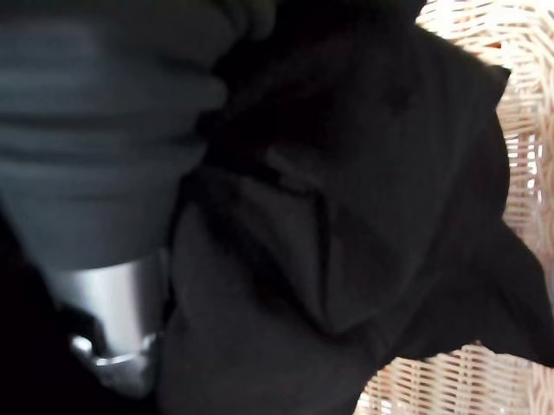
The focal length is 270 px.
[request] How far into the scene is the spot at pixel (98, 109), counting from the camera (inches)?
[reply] 2.8 in
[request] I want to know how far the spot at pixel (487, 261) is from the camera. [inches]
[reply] 6.3 in
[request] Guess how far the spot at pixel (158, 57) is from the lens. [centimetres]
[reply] 7.3 cm
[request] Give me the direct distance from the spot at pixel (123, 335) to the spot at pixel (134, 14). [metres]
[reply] 0.106 m
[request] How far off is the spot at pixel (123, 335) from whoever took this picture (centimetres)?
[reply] 10.7 cm
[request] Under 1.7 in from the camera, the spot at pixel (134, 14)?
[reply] no
